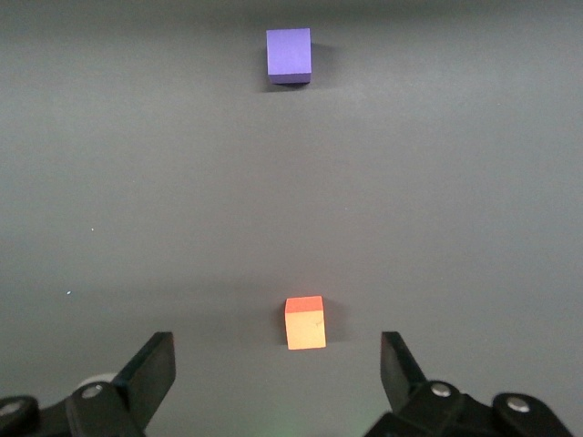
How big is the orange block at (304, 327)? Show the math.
Real span ≈ 8.1 cm
Edge pixels: (303, 297), (306, 347)
Span in pixels = √((306 - 303)² + (347 - 297)²) = 50 px
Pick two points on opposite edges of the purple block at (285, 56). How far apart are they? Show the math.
Real span ≈ 6.0 cm
Edge pixels: (267, 57), (309, 55)
Span in pixels = √((309 - 267)² + (57 - 55)²) = 42 px
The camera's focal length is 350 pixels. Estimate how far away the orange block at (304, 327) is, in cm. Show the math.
Distance from the camera = focal length · real span / span in pixels = 350 · 8.1 / 50 = 56.7 cm
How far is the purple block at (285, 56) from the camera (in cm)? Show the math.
Distance from the camera = focal length · real span / span in pixels = 350 · 6.0 / 42 = 50.0 cm
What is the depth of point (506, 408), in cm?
9.6
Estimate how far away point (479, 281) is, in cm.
59.0
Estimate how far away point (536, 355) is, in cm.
60.9
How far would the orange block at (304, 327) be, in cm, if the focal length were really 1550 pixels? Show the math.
Distance from the camera = focal length · real span / span in pixels = 1550 · 8.1 / 50 = 251.1 cm
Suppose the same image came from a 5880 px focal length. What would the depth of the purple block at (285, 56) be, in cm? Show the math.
Distance from the camera = focal length · real span / span in pixels = 5880 · 6.0 / 42 = 840.0 cm
